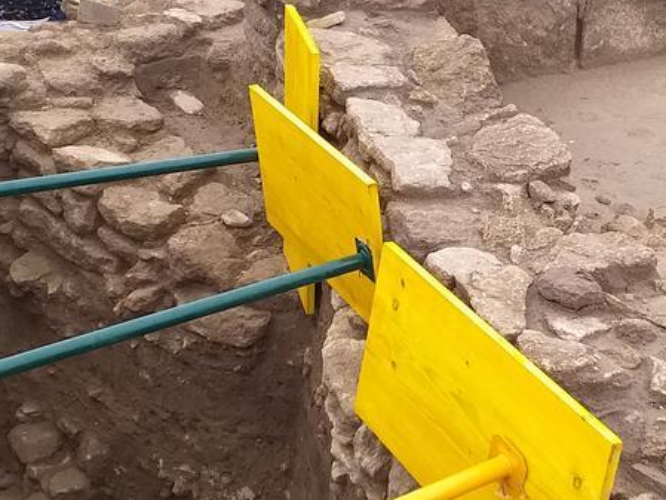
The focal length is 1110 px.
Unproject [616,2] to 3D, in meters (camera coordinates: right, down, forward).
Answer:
(1.17, -1.02, 4.47)

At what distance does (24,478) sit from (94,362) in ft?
2.50

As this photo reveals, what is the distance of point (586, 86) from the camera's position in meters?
4.40

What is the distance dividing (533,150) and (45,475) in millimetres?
2883

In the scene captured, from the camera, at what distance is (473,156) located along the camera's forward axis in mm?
3409

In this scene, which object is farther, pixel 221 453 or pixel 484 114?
pixel 221 453

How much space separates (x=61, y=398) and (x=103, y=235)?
0.96m

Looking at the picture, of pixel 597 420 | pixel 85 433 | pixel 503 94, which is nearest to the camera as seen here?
pixel 597 420

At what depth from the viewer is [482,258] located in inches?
115

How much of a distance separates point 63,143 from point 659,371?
2990mm

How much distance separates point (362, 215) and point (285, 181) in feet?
1.91

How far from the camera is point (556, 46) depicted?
4.46 metres

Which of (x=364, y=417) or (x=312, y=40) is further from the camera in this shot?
(x=312, y=40)

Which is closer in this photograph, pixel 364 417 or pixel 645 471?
pixel 645 471

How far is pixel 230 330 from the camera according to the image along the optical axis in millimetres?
4320

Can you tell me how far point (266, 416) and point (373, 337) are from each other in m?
1.77

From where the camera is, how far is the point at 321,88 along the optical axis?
12.8 feet

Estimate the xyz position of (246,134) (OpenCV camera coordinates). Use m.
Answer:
(-0.37, -0.51, 4.97)

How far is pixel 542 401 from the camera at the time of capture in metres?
2.22

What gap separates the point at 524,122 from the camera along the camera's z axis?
3.58 metres

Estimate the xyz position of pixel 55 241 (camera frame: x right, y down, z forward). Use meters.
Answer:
(-1.16, -0.04, 4.84)

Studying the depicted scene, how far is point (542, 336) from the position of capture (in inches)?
102

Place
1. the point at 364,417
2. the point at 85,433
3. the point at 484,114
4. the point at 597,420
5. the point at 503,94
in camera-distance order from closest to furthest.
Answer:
1. the point at 597,420
2. the point at 364,417
3. the point at 484,114
4. the point at 503,94
5. the point at 85,433
